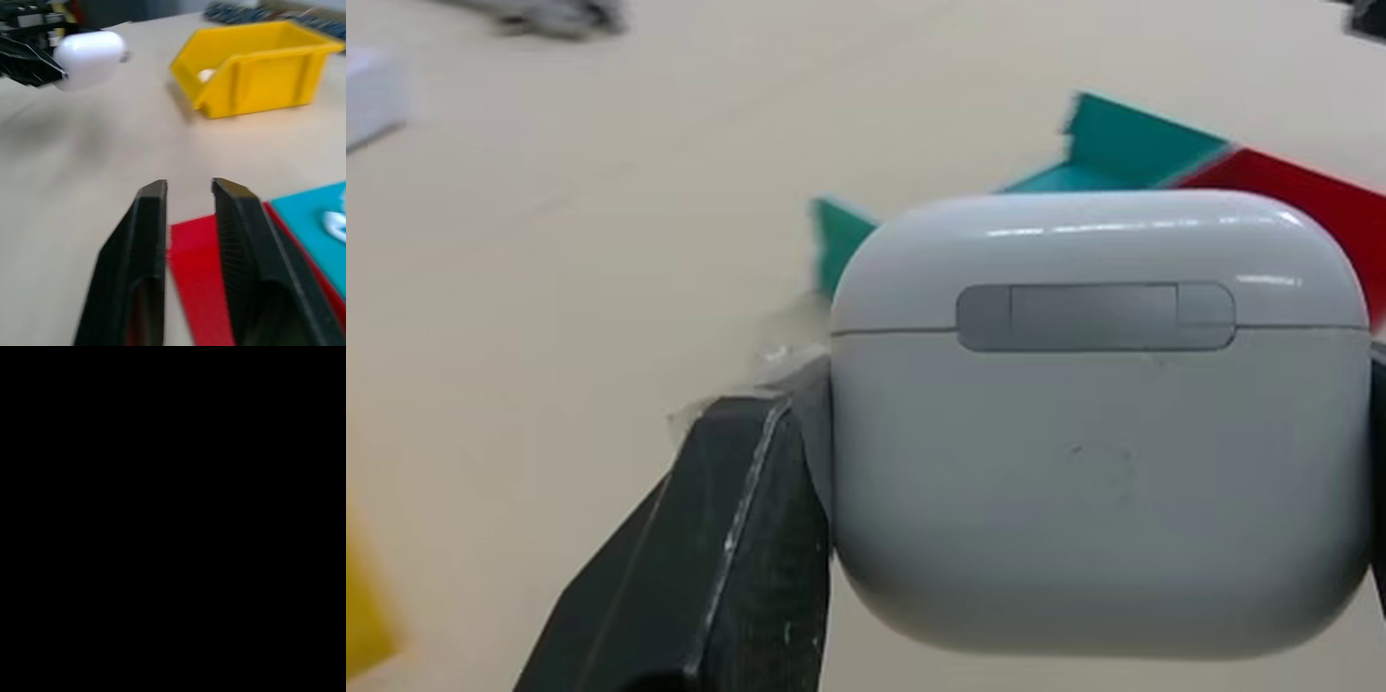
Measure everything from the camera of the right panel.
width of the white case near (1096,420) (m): 0.05
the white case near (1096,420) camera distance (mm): 87
